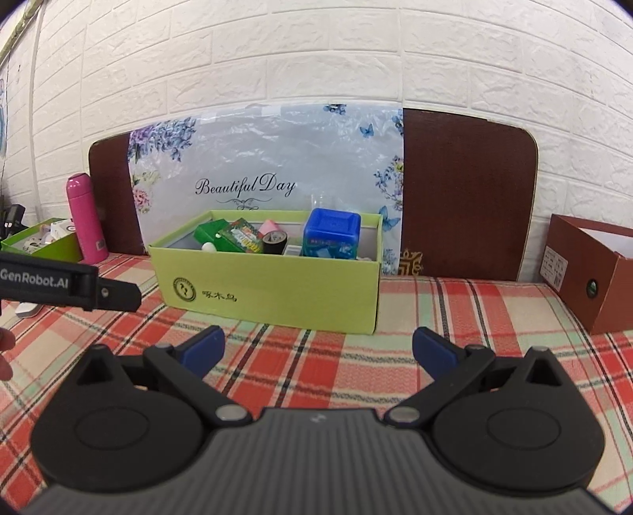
[request] Grasp planning: width of the blue square container? (Unit: m) Number only.
[reply] 0.054
[request] what depth is the floral plastic sheet at
(Unit: m) Number only.
[reply] 0.394
